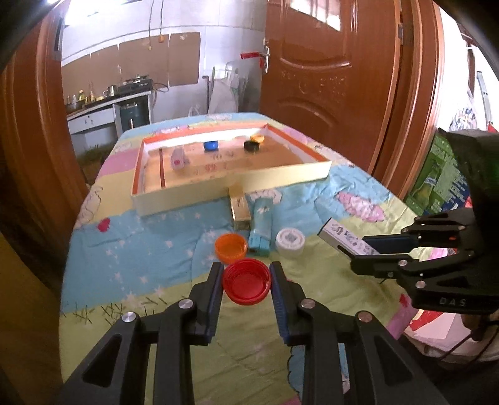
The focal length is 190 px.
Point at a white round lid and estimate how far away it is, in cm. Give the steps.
Position in the image: (290, 241)
Edges: (275, 239), (304, 246)
Size in the image = sqrt((304 - 275)^2 + (246 - 239)^2) = 30 px
Real size ≈ 2.9 cm
Depth = focal length * real size / size in the image = 190 * 2.9 / 30 = 18.4 cm
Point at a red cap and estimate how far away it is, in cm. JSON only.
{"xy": [246, 285], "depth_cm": 11.4}
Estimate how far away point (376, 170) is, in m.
0.586
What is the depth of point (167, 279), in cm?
15.4
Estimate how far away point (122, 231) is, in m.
0.188
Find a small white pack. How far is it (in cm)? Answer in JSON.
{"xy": [178, 159], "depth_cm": 28.0}
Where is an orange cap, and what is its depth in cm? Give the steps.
Position in the image: (231, 248)
Edges: (215, 253), (246, 241)
Size in the image = sqrt((246 - 215)^2 + (253 - 241)^2) = 33 px
Real size ≈ 3.2 cm
Depth = focal length * real size / size in the image = 190 * 3.2 / 33 = 18.4 cm
